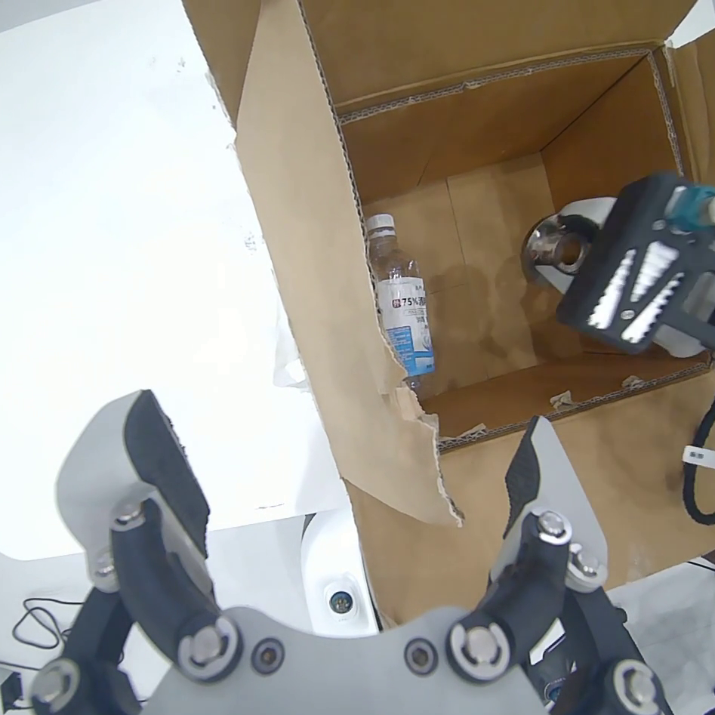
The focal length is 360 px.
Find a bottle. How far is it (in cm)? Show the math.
Pixel: (403, 316)
Edges: (385, 213), (416, 377)
Size in pixels = √((416 − 385)² + (377 − 213)²) = 167 px
Physical size ≈ 15.9 cm
Depth = focal length × physical size ÷ size in pixels = 360 × 15.9 ÷ 167 = 34.3 cm
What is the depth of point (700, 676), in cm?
122.0
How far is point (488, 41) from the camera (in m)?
0.20
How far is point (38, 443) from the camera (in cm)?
40.4
